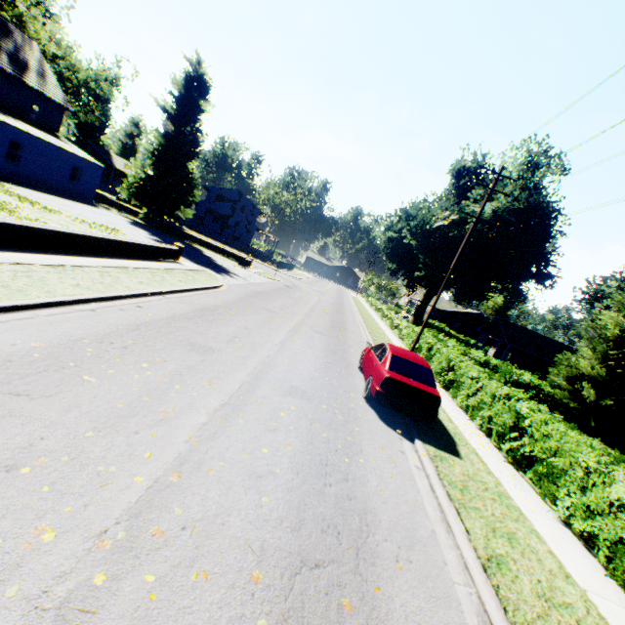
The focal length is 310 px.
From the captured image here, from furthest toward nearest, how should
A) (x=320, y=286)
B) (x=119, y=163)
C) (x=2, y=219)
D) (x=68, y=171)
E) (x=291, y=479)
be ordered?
(x=119, y=163)
(x=320, y=286)
(x=68, y=171)
(x=2, y=219)
(x=291, y=479)

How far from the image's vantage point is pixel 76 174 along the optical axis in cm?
2689

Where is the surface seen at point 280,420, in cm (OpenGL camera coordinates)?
(-62, -212, -615)

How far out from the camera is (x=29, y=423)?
146 inches

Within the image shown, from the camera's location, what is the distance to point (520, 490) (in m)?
7.42

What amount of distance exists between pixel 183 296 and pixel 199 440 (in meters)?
8.19

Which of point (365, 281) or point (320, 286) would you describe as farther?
point (365, 281)

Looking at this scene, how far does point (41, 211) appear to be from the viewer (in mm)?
15734

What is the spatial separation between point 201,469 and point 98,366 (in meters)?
2.76

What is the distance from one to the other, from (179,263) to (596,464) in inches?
716

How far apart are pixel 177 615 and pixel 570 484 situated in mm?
8170

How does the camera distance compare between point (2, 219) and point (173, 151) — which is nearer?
point (2, 219)

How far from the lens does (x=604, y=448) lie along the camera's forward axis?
23.6 feet

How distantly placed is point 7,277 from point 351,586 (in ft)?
28.8

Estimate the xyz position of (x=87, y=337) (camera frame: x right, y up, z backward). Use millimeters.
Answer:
(-4409, -488, -6121)

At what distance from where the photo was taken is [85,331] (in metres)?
6.31

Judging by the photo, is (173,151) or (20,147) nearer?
(20,147)

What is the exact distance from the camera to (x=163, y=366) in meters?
6.24

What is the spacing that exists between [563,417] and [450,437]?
21.1 meters

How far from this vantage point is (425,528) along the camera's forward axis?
16.1 feet

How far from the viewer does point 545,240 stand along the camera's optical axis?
39.0 metres

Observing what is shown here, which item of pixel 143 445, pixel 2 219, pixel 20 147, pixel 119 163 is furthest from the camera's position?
pixel 119 163

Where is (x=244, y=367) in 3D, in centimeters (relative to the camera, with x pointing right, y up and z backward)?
(-170, -138, -784)
